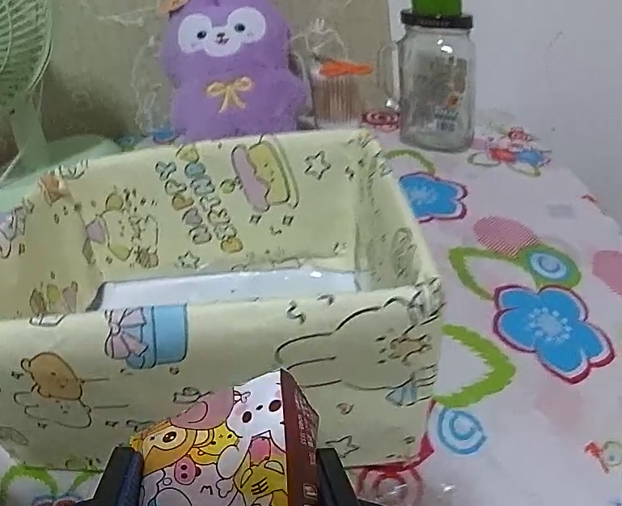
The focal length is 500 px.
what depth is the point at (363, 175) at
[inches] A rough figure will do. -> about 10 inches
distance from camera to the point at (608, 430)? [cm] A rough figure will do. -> about 21 centimetres
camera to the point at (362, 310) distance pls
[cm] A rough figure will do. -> about 15 centimetres
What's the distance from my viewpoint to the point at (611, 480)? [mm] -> about 186 millimetres
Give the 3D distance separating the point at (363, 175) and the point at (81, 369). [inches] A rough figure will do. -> about 7 inches
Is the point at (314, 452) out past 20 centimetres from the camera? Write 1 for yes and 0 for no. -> 0
